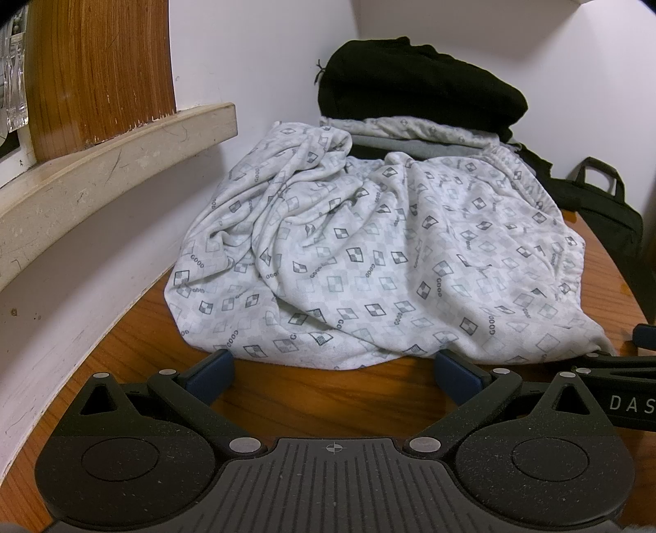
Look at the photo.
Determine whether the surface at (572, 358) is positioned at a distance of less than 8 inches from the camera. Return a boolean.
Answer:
True
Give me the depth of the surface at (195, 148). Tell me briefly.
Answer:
6.7 inches from the camera.
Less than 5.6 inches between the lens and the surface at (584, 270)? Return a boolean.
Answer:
False
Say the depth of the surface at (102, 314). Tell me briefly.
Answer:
6.4 inches.
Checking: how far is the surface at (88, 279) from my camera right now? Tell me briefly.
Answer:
Estimated at 6.0 inches.
